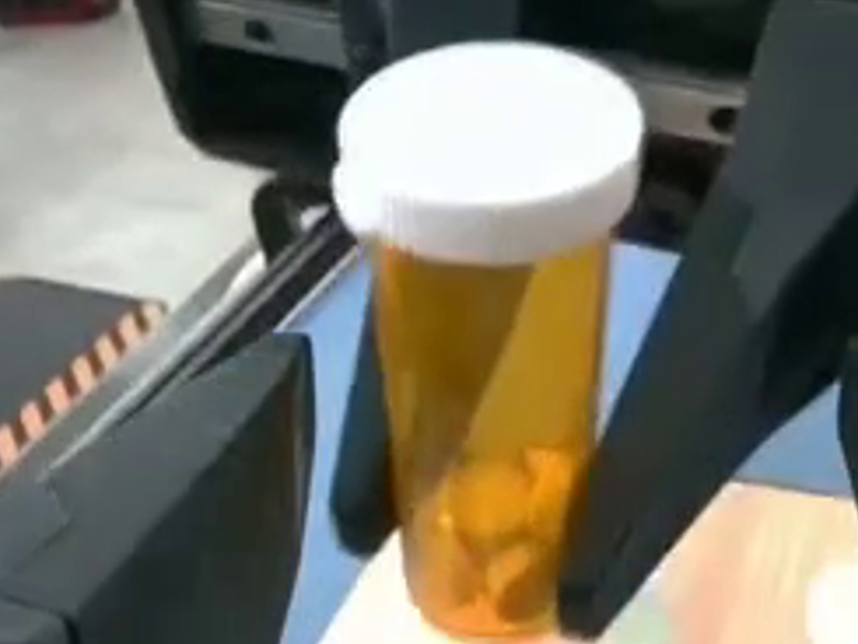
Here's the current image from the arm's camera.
Planning a pinch grasp on the white cap at <488, 127>: how wide is it? Give it in millimeters. Return JSON.

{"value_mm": 26}

